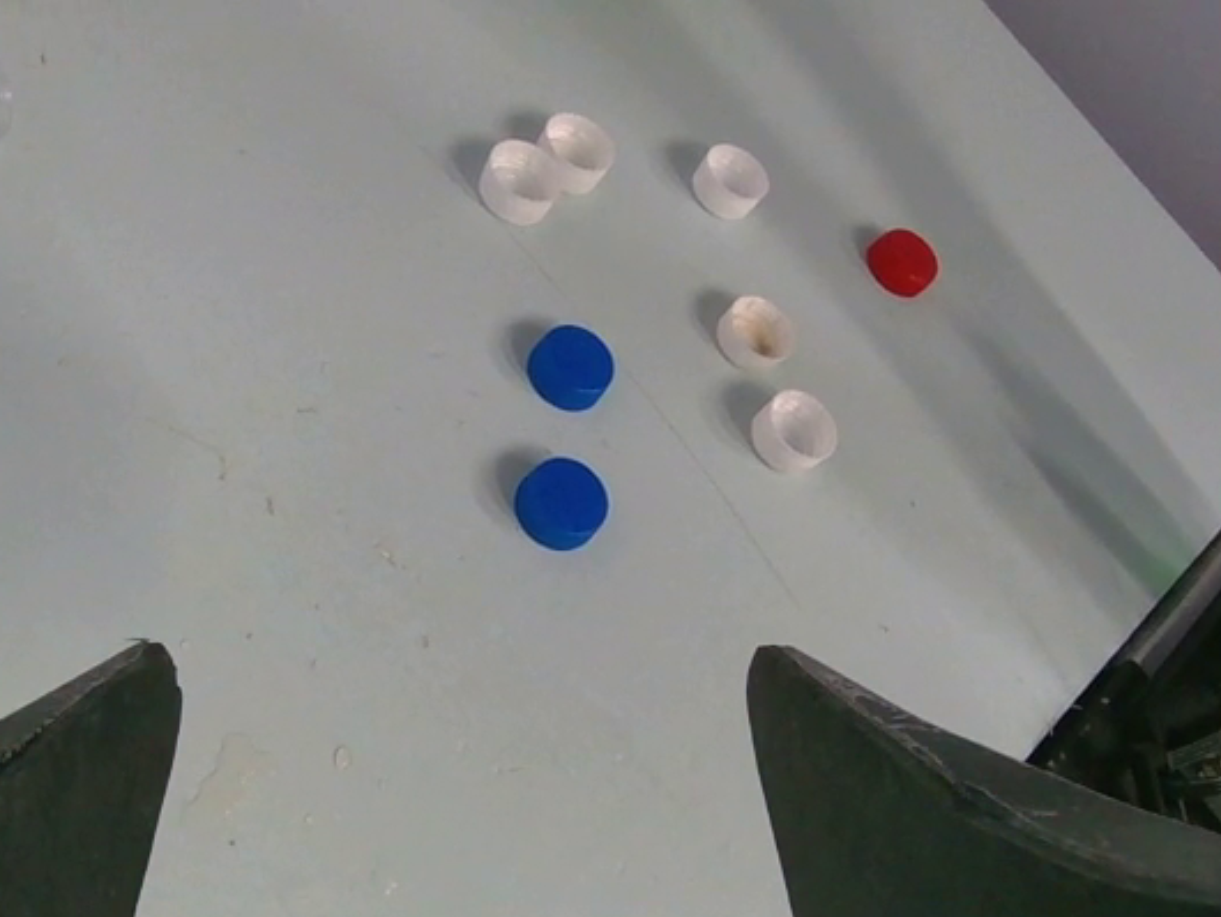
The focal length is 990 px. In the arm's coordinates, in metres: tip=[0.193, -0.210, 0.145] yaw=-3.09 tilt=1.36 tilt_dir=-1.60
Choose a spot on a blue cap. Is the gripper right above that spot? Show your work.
Blue cap: pixel (560, 503)
Spot straight below the gripper: (280, 834)
Offset right in the picture ≈ 0.082 m
Offset up in the picture ≈ 0.111 m
Picture right, in the arm's axes = (cos(yaw), sin(yaw)) = (cos(-3.09), sin(-3.09)) = (-0.999, -0.052)
Picture up, in the arm's axes = (-sin(yaw), cos(yaw)) = (0.052, -0.999)
Move = offset right · picture right + offset up · picture up = 0.082 · (-0.999, -0.052) + 0.111 · (0.052, -0.999) = (-0.076, -0.115) m
New position = tip + move = (0.193, -0.210) + (-0.076, -0.115) = (0.117, -0.325) m
Length of the move = √((-0.076)² + (-0.115)²) = 0.138 m
Lined up (within 0.02 m)? 0.138 ≥ 0.02, so no
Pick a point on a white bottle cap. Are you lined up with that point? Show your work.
White bottle cap: pixel (791, 434)
Spot straight below the gripper: (280, 834)
Offset right in the picture ≈ 0.188 m
Offset up in the picture ≈ 0.167 m
Picture right, in the arm's axes = (cos(yaw), sin(yaw)) = (cos(-3.09), sin(-3.09)) = (-0.999, -0.052)
Picture up, in the arm's axes = (-sin(yaw), cos(yaw)) = (0.052, -0.999)
Move = offset right · picture right + offset up · picture up = 0.188 · (-0.999, -0.052) + 0.167 · (0.052, -0.999) = (-0.179, -0.177) m
New position = tip + move = (0.193, -0.210) + (-0.179, -0.177) = (0.014, -0.387) m
Length of the move = √((-0.179)² + (-0.177)²) = 0.252 m
Lined up (within 0.02 m)? 0.252 ≥ 0.02, so no
